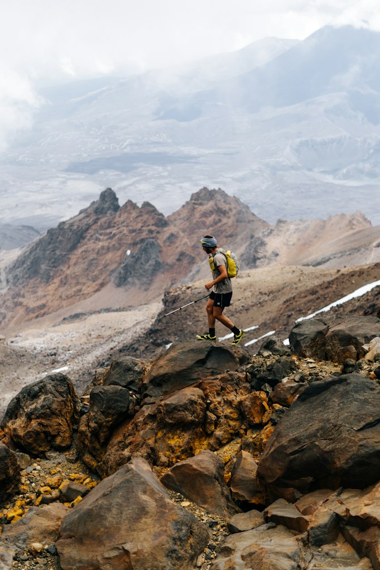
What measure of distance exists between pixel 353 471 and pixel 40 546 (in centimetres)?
523

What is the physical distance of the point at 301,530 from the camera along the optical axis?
32.5 ft

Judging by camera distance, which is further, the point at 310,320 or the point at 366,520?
the point at 310,320

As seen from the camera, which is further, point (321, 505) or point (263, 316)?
point (263, 316)

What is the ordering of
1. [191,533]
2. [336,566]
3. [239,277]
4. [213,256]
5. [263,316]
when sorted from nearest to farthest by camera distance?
[336,566] < [191,533] < [213,256] < [263,316] < [239,277]

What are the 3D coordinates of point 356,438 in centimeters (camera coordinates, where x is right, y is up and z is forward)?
(270, -250, 1029)

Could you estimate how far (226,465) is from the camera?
1260 cm

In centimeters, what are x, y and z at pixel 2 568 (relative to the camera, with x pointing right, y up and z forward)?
(-286, -434, 992)

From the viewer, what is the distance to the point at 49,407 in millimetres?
15335

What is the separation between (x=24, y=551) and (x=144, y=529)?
2037 millimetres

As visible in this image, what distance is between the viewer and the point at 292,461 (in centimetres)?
1074

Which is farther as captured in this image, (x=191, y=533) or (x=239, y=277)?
(x=239, y=277)

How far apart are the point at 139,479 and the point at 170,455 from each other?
7.89 feet

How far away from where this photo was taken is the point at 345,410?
1084 centimetres

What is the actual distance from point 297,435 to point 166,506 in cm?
251

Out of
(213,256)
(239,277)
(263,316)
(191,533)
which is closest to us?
(191,533)

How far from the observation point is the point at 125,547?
989 centimetres

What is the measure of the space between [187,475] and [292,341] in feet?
15.9

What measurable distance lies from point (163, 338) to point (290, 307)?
42.4 feet

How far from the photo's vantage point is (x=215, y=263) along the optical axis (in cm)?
1489

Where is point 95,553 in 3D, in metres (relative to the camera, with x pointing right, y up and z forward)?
(-1.47, -4.21, 10.09)

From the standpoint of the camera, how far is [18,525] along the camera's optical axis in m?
11.4

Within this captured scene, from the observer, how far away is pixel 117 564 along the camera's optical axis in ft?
32.3
